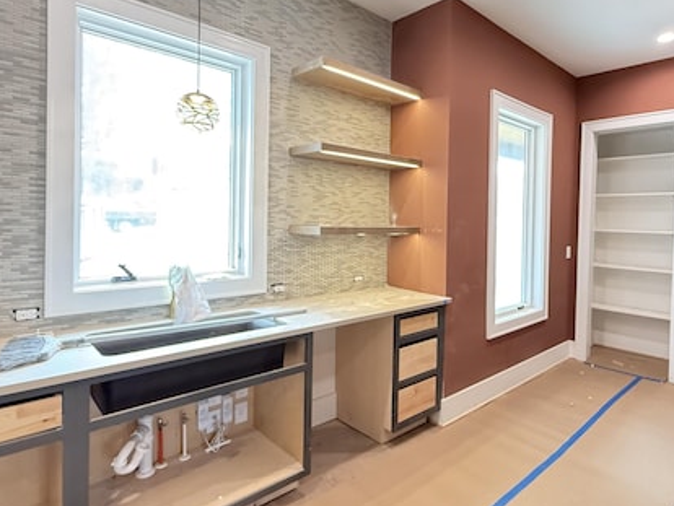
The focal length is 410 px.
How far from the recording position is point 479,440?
255cm

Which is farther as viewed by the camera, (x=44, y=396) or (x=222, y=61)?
(x=222, y=61)

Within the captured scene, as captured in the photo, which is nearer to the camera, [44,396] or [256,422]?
[44,396]

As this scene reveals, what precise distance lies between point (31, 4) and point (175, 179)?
2.93ft

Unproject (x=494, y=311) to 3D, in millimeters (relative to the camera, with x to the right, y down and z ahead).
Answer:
(1248, 448, 3059)

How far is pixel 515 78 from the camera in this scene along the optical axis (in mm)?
3051

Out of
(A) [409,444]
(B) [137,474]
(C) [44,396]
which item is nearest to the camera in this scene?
(C) [44,396]

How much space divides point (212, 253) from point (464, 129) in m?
1.83

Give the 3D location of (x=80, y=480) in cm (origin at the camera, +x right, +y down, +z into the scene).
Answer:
(-84, 76, 156)

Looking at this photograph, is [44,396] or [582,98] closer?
[44,396]

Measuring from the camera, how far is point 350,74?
7.90 ft

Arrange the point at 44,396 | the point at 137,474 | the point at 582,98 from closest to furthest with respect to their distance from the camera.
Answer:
the point at 44,396, the point at 137,474, the point at 582,98

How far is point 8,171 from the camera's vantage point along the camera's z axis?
5.96ft

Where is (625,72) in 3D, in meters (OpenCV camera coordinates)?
(2.72, -1.70, 3.38)

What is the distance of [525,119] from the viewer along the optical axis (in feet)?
10.6

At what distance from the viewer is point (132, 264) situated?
220 cm

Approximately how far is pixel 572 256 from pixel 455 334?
2.00m

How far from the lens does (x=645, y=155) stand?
12.3 ft

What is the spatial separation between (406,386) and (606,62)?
11.1 feet

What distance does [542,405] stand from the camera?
2955 mm

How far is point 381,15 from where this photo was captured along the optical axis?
2.91 m

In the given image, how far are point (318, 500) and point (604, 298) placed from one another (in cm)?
369

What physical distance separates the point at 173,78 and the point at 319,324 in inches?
59.5
